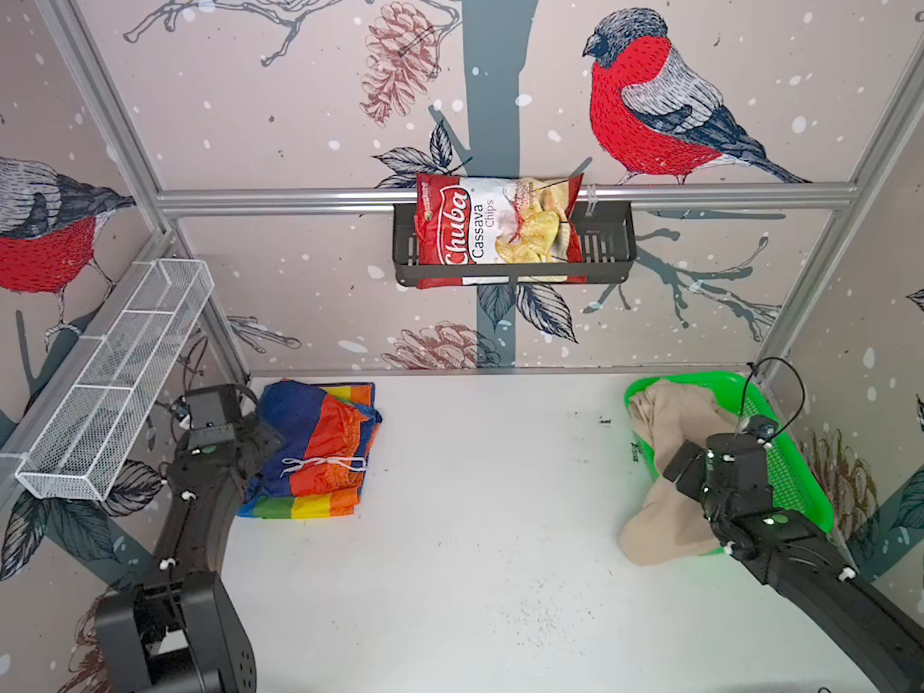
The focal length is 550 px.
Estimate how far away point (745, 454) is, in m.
0.640
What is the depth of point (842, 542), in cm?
101.6
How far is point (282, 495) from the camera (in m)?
0.997
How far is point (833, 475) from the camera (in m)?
1.047
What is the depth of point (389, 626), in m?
0.877
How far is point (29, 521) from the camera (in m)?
0.704
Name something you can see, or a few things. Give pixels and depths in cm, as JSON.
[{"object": "red cassava chips bag", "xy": [460, 220], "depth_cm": 91.0}, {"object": "white wire mesh shelf", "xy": [90, 434], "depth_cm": 73.4}, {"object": "black wire basket", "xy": [609, 242], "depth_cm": 97.2}]
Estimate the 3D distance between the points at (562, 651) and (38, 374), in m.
0.839
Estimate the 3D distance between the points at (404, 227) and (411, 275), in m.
0.080
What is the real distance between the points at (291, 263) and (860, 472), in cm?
113.0
